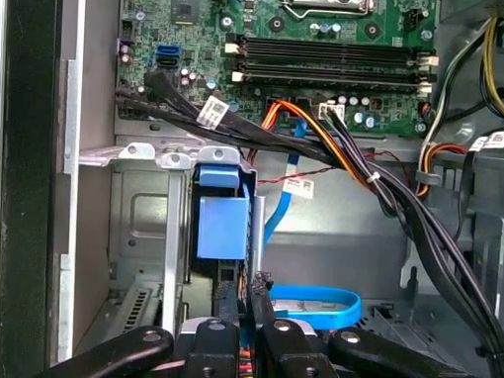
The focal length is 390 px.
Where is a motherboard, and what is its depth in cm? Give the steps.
Position in the image: (259, 2)
Endpoints: (123, 7), (435, 20)
Size in the image = √((435 - 123)² + (20 - 7)²) = 312 px
Actual size ≈ 24.2 cm
Depth = focal length · actual size / size in the image = 390 · 24.2 / 312 = 30.2 cm
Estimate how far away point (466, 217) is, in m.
0.317
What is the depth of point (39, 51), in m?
0.144
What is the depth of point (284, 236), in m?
0.326
